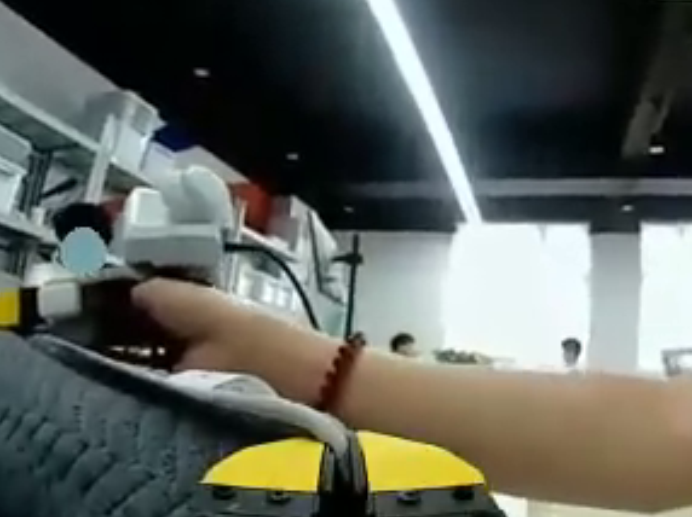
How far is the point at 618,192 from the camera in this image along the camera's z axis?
4536 mm

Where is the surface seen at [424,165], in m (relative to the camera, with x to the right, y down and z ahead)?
(0.708, -0.829, 4.507)

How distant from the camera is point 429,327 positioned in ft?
17.343

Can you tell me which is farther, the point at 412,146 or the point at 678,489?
the point at 412,146

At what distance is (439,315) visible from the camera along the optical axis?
5.302 m

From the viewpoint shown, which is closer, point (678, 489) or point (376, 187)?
point (678, 489)

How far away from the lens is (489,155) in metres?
4.204

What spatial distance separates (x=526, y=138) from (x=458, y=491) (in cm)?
415.4

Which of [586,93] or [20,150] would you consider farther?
[586,93]

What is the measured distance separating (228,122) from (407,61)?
5.959ft

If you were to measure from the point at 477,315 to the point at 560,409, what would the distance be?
16.858 feet

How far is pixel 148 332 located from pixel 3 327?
104mm

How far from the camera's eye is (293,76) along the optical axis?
3.309 m

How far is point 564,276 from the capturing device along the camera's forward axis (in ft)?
16.686

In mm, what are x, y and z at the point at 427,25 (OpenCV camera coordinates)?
(468, -1317, 2669)

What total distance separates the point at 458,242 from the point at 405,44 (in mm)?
3244

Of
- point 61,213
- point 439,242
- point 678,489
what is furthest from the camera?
point 439,242

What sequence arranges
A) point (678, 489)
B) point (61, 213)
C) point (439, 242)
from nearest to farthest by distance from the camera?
point (678, 489)
point (61, 213)
point (439, 242)

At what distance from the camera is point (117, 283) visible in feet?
0.987

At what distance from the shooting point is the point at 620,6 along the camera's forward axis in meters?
2.183

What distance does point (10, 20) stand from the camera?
2.417m

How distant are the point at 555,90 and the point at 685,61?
0.945 m

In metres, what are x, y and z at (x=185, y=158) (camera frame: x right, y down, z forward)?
(-1.381, -0.845, 4.178)
